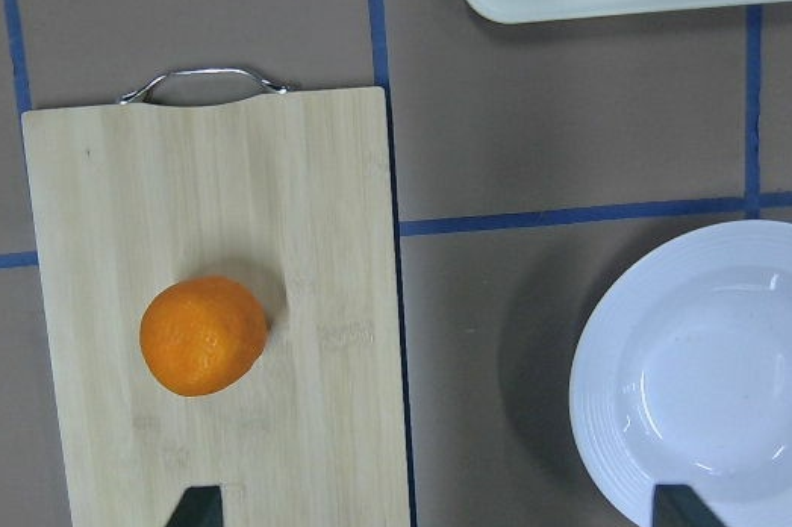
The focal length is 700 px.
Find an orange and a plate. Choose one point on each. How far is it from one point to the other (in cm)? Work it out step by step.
Orange: at (202, 327), depth ≈ 41.7 cm
Plate: at (714, 376), depth ≈ 48.2 cm
Difference across the image ≈ 33.7 cm
Depth difference = 48.2 - 41.7 = 6.5 cm
Straight-line distance = sqrt(difference across the image^2 + depth difference^2) = sqrt(33.7^2 + 6.5^2) = 34.3 cm
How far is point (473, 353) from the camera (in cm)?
49.0
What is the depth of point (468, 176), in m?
0.472
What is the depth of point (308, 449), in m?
0.498
